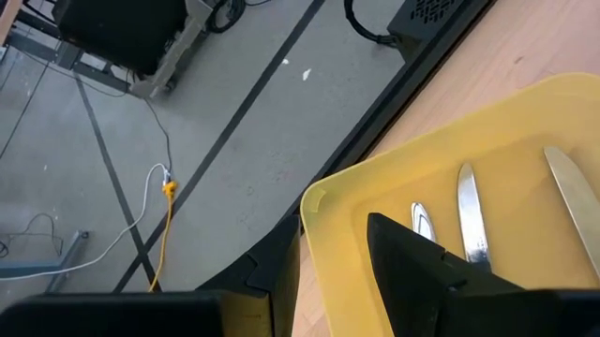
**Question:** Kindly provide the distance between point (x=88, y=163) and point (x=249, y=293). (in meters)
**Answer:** approx 3.17 metres

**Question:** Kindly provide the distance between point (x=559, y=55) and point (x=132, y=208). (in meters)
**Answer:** approx 2.34 metres

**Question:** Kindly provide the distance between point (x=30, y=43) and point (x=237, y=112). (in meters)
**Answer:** approx 1.52 metres

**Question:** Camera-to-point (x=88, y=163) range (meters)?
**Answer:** Around 2.63 metres.

